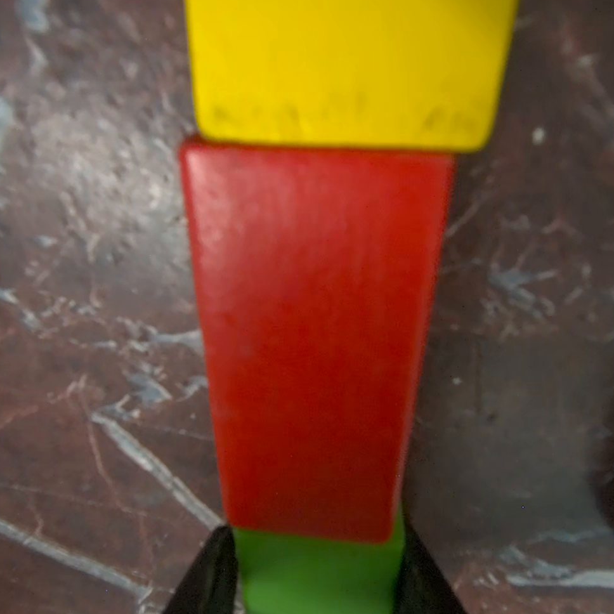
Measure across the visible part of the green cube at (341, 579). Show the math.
True size ~ 3.2 cm
Endpoints: (241, 592), (398, 573)
Apparent size = sqrt((398 - 241)**2 + (592 - 573)**2) = 158 px
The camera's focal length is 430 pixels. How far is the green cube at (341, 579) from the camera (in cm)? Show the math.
Depth = focal length * true size / apparent size = 430 * 3.2 / 158 = 8.7 cm
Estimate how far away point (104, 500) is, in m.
0.099
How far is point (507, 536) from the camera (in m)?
0.092
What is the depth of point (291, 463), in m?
0.065
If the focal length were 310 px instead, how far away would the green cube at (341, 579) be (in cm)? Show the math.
Depth = focal length * true size / apparent size = 310 * 3.2 / 158 = 6.3 cm
